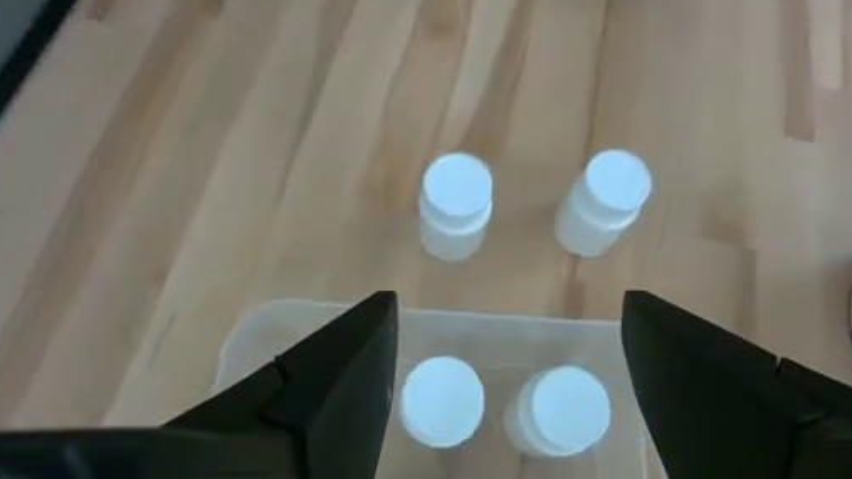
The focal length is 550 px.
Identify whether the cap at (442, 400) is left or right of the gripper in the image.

Left!

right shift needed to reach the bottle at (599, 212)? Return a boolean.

True

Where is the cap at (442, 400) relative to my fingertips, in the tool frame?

Left 2.3 cm / down 9.7 cm / forward 9.8 cm.

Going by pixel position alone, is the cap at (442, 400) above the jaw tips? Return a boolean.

False.

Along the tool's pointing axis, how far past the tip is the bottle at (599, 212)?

Roughly 18.3 cm.

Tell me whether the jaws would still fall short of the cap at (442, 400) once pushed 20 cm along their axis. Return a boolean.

False

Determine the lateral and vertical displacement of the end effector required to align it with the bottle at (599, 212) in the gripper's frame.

Right 5.8 cm / down 4.1 cm.

